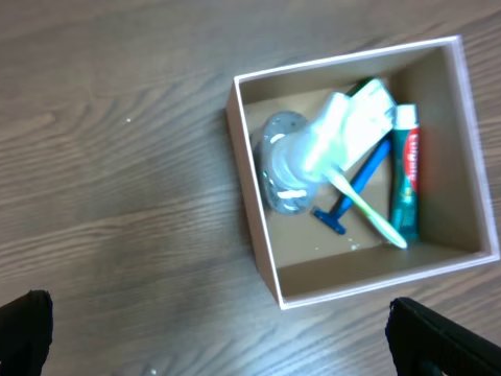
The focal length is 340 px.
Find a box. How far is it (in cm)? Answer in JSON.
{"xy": [320, 265], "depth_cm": 34.5}
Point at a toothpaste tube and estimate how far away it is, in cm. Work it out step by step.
Position in the image: (406, 128)
Edges: (404, 104), (404, 236)
Size in the image = 236 - 104 = 132 px
Physical size ≈ 13.9 cm
Distance = focal length · physical size / size in the image = 340 · 13.9 / 132 = 35.8 cm
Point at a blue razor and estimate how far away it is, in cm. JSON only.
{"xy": [330, 218], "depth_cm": 36.4}
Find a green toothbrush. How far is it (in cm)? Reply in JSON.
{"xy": [355, 198], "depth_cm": 34.6}
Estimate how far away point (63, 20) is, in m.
0.356
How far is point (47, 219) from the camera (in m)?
0.356
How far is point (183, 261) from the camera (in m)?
0.364
